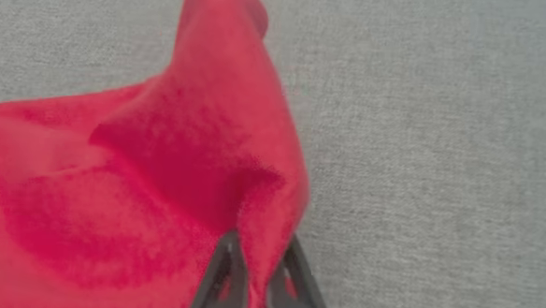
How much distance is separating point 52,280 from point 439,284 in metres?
0.103

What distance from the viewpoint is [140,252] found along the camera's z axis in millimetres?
121

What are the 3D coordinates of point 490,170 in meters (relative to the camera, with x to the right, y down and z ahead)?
(0.064, 0.005, 0.139)

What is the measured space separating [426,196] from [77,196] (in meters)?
0.100

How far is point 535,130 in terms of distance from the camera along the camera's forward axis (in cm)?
14.8

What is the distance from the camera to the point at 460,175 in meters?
0.139

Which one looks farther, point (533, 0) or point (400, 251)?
point (533, 0)

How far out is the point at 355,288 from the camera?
12.0cm

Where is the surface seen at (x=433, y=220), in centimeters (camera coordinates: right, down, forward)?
(4.5, 1.9, 13.0)

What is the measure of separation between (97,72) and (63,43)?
0.111 ft

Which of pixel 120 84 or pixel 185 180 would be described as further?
pixel 120 84

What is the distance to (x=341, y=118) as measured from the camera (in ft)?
0.521

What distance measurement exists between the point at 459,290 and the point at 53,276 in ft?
0.354

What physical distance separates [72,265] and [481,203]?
11.6cm

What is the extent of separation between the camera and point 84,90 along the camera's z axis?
186 millimetres

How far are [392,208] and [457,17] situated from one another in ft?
0.319

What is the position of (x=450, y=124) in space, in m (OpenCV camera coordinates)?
(0.057, -0.009, 0.152)

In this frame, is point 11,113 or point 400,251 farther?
point 11,113

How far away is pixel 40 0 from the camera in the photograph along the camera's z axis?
243 millimetres

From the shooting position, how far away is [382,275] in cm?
12.1

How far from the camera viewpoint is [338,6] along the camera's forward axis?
0.671ft
